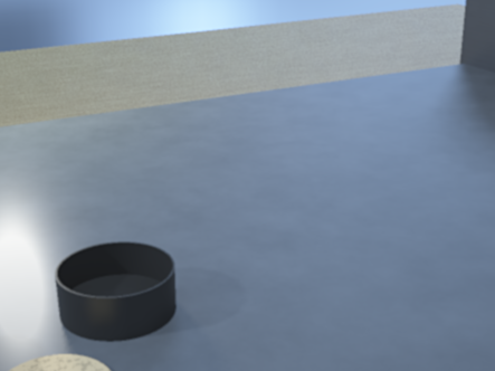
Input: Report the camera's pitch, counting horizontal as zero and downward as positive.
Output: 22 deg.
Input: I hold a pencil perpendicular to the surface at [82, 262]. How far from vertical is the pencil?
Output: 90 deg.
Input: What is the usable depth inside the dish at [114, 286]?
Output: 3.3 cm.
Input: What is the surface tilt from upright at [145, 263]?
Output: 0 deg.
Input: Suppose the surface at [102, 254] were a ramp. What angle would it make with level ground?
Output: 90 deg.
